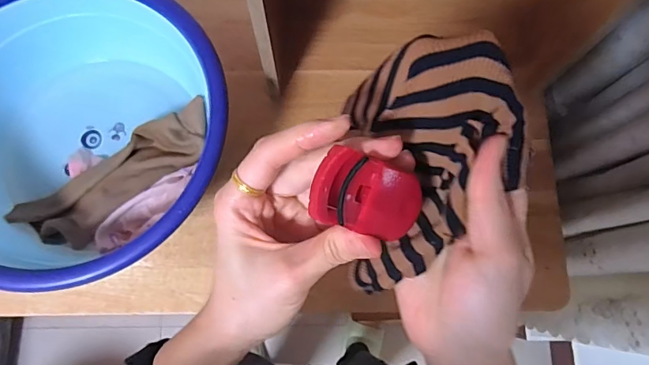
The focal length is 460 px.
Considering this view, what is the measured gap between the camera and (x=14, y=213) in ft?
2.039

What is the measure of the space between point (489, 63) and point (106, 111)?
673mm

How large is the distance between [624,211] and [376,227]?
0.509 m

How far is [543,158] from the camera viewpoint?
66.6 cm

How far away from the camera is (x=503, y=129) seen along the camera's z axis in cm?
21.1

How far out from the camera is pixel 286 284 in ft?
0.779

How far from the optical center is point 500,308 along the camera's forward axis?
0.715ft

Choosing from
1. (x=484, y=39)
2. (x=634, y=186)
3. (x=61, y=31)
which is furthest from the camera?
(x=61, y=31)

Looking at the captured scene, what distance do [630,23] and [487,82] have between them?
477 mm

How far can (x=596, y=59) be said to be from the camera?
0.619 m

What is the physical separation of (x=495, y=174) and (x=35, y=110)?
2.244 ft

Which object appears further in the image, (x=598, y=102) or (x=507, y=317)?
(x=598, y=102)

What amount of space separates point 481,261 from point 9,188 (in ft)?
2.193

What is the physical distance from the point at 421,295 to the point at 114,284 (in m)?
0.515

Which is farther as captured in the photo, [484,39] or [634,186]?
[634,186]

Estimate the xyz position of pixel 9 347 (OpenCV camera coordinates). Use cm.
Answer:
(-88.0, 46.1, 128.7)

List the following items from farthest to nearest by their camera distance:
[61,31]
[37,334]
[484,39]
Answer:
1. [37,334]
2. [61,31]
3. [484,39]

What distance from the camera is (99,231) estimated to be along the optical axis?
1.966ft

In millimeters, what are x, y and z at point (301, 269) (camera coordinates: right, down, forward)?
(-12, 44, 235)

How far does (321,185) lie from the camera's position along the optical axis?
211 mm

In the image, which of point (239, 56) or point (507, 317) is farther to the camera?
point (239, 56)

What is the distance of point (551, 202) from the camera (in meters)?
0.650

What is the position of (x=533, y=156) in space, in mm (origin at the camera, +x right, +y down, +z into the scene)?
(305, -38, 672)
